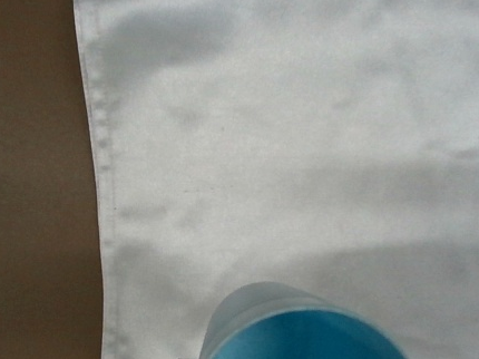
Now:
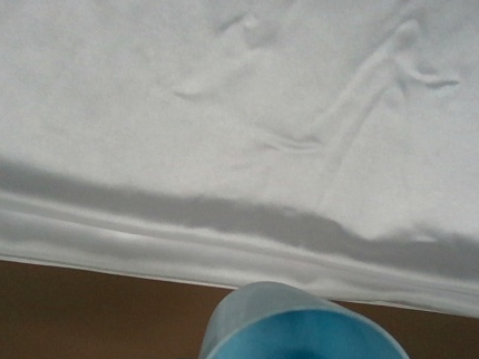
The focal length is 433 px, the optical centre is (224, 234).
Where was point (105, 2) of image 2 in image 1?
[450, 189]
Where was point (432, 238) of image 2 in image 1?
out of view
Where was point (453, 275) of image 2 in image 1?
out of view
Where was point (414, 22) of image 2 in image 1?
out of view
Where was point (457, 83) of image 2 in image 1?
out of view
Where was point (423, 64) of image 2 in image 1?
out of view
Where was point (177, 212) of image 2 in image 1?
out of view
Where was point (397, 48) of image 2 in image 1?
out of view
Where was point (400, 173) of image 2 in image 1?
out of view
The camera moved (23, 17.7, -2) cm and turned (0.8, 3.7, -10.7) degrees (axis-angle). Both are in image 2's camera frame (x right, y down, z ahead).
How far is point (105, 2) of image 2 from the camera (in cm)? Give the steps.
In image 1: (450, 189)
Lens distortion: small
With the camera's turn undone = (450, 189) rotated by (-0.8, -3.7, 10.7) degrees = (419, 235)
Parallax in x = 419 - 105 = 314 px
Pixels from centre = 419 - 224 = 195 px
Depth = (focal length * move right - pixels from centre * move ahead) / parallax = (433 * 23 - 195 * (-2)) / 314 = (9959 - (-390)) / 314 = 10349 / 314 = 33.0 cm
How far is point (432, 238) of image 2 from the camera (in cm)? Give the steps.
In image 1: out of view, so can't triangulate
Depth by eye: about 35.0 cm
